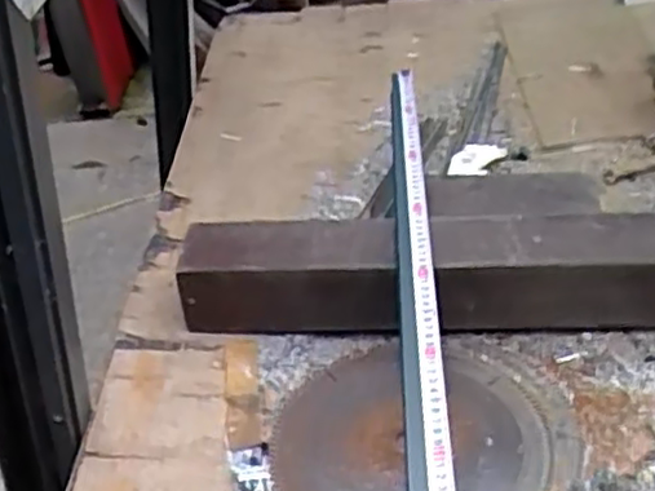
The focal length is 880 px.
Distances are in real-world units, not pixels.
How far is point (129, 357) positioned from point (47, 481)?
14.2 cm

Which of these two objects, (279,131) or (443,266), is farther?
(279,131)

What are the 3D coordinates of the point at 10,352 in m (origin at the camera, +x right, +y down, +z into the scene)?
(-0.247, 0.083, 0.689)

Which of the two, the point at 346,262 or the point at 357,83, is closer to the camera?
the point at 346,262

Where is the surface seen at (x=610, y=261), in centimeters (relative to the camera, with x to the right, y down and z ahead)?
(26.3, 1.5, 81.8)

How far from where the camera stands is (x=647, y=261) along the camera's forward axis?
2.679ft

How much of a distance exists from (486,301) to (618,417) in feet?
0.523

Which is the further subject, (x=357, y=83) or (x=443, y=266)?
(x=357, y=83)

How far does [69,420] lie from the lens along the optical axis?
76.6 centimetres

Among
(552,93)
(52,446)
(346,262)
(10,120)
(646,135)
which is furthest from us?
(552,93)

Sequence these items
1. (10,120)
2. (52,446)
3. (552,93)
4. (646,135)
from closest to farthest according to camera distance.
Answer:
(10,120) < (52,446) < (646,135) < (552,93)

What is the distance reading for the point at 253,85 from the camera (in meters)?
1.280

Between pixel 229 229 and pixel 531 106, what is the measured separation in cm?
54.6

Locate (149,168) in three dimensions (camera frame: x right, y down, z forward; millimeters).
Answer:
(-493, -213, 2438)

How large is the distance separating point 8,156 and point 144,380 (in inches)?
11.72

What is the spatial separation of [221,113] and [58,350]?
586 millimetres

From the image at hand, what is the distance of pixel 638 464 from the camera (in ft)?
2.446

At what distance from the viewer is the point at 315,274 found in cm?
84.1

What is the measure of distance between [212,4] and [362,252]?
1.883 metres

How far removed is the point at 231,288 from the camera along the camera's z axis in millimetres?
853

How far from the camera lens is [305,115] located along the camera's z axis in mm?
1225

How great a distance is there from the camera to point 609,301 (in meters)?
0.848

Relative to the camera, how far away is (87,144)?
245.7 cm
